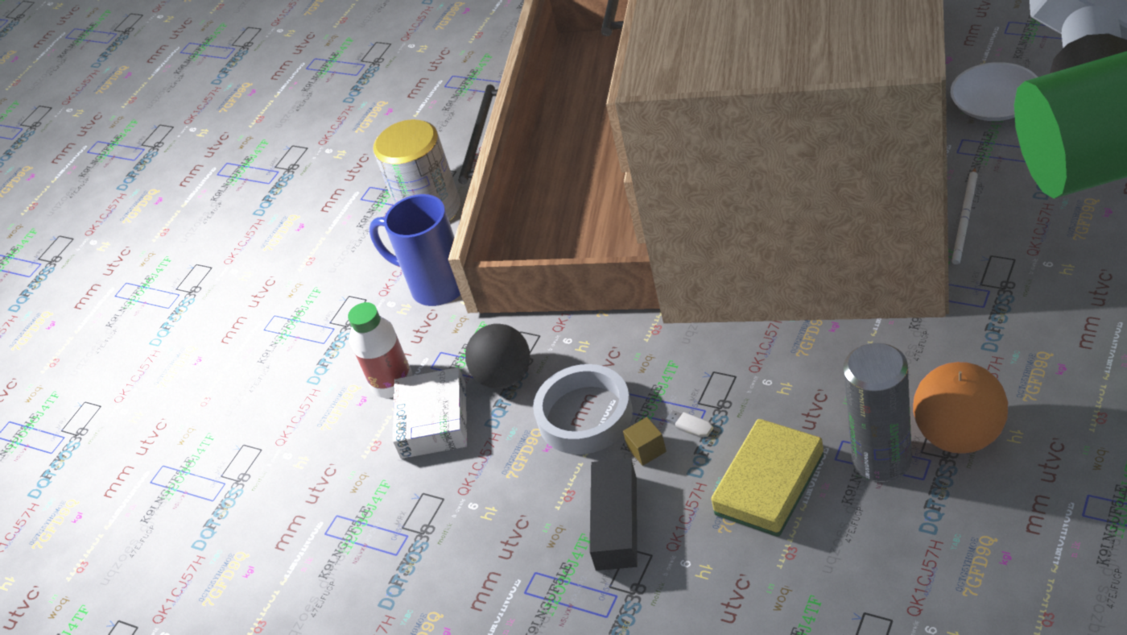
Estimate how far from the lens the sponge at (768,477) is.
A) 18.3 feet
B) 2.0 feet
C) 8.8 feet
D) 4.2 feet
D
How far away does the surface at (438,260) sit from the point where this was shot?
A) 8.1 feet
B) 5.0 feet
B
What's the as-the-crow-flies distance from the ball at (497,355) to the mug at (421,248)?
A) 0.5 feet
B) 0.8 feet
A
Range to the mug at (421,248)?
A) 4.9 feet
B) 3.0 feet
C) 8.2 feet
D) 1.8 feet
A
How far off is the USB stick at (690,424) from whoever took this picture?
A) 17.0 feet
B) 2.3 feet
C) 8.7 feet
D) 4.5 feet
D
